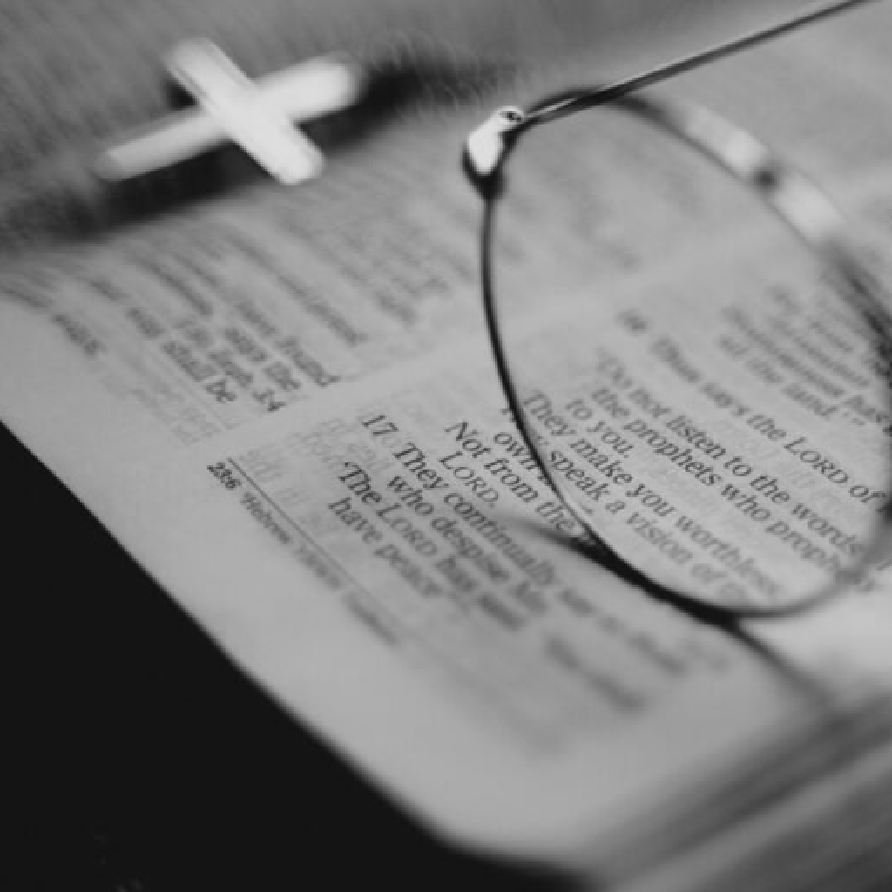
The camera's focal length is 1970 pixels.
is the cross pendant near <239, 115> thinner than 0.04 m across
Yep

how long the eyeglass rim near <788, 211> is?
About 0.050 m

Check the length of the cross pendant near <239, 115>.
About 0.032 m

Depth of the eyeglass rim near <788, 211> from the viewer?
About 0.175 m

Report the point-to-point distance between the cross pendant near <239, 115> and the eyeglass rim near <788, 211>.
About 0.083 m

